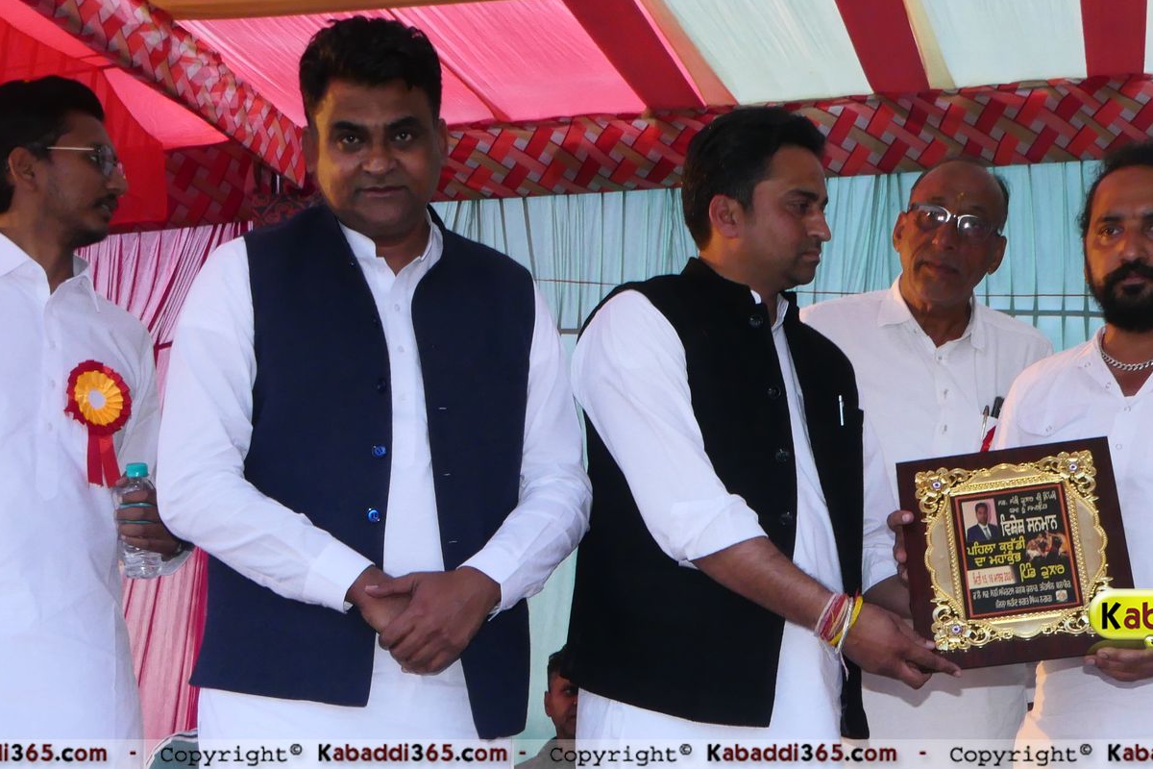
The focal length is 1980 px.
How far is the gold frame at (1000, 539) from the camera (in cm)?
252.0
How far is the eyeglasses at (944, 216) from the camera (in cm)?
306.2
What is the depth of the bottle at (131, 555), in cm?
274.0
